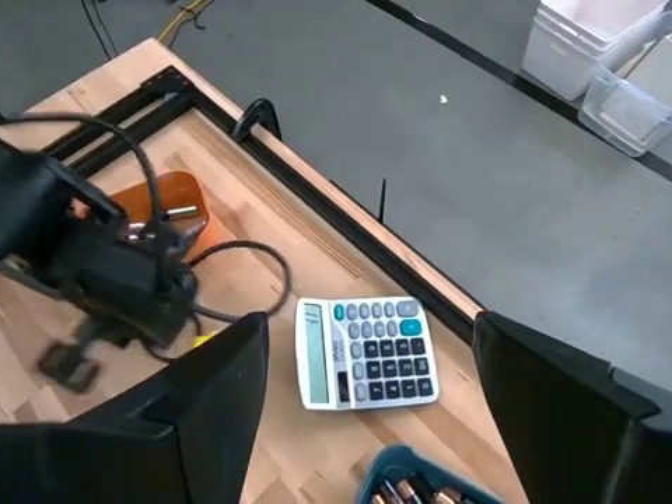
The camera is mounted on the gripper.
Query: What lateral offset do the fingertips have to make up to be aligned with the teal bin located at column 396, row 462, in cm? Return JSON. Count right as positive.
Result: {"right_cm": 4.8}
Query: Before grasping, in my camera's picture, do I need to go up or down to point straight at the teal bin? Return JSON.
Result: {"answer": "down"}
